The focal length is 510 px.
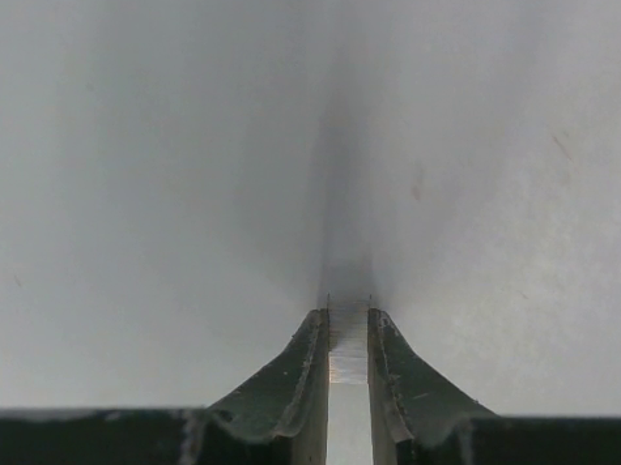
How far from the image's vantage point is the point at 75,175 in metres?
0.15

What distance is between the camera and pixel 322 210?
141 mm

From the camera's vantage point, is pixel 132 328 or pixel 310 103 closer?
pixel 310 103

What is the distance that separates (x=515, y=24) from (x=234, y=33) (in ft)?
0.23

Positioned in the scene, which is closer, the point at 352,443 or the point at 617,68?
the point at 617,68

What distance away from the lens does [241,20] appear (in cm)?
13.3

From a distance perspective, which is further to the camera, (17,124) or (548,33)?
(17,124)

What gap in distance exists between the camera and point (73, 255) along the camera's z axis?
156 mm

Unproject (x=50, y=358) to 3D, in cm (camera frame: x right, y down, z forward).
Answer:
(-8.2, 4.0, 16.6)

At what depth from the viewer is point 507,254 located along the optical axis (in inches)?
5.39

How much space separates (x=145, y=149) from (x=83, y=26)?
0.03 metres

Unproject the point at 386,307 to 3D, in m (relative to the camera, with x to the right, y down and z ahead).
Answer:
(0.022, 0.022, 0.144)

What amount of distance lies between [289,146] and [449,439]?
10.9 centimetres

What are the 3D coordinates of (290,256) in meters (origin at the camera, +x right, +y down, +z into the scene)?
(-0.005, 0.007, 0.146)

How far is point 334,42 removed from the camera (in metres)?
0.13

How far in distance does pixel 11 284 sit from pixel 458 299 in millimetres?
134

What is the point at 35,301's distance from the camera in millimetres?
162

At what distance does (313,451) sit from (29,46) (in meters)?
0.13

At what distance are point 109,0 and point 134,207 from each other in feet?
0.17

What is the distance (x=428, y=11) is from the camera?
12.6 centimetres

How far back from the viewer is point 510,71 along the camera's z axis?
0.413 feet
